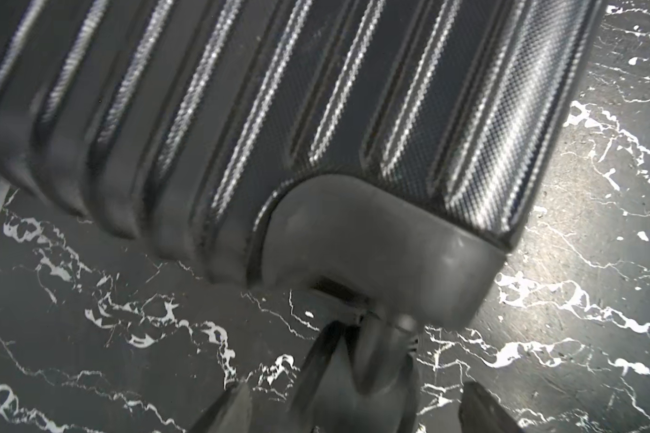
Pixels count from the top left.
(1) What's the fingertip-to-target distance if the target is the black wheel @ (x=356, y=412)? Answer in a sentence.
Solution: The separation between the fingertips and the black wheel @ (x=356, y=412) measures 1.3 centimetres.
